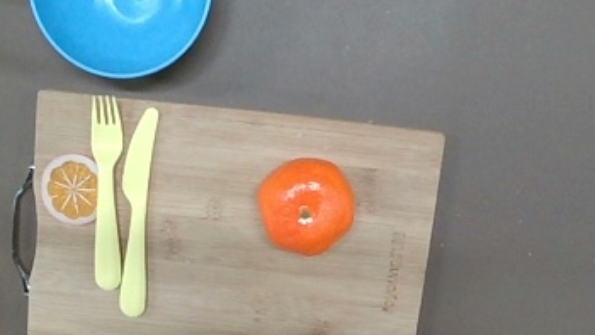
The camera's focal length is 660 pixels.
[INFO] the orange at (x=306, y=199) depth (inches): 19
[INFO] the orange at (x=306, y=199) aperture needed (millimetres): 69
